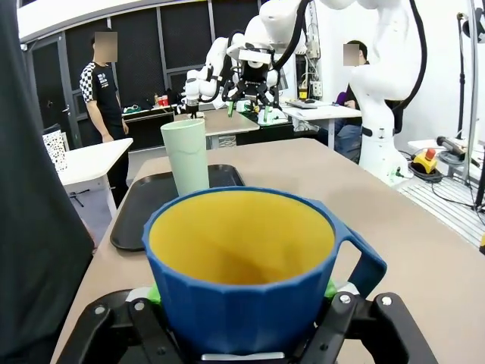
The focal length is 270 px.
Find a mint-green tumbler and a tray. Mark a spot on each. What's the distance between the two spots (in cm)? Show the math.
Mint-green tumbler: at (184, 136), depth ≈ 49.0 cm
Tray: at (150, 192), depth ≈ 61.5 cm
Difference in the image plane ≈ 15.2 cm
Depth difference = 61.5 - 49.0 = 12.5 cm
Total distance = √(difference in the image plane² + depth difference²) = √(15.2² + 12.5²) = 19.7 cm
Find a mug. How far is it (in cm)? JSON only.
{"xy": [241, 257], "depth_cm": 14.1}
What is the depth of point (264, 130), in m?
1.855
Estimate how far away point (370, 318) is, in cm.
8.9
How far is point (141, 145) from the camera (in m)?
4.423
